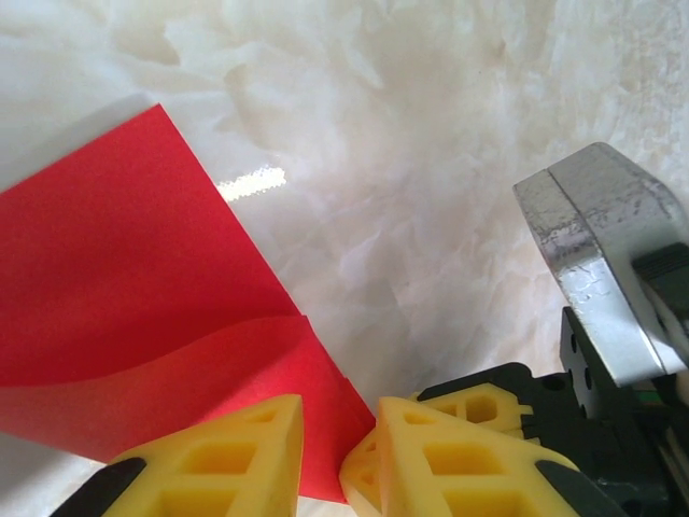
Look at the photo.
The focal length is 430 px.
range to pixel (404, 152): 15 cm
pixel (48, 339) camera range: 9 cm
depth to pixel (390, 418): 8 cm
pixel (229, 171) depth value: 11 cm
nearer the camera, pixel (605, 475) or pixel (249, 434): pixel (249, 434)
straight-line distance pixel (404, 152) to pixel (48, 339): 12 cm
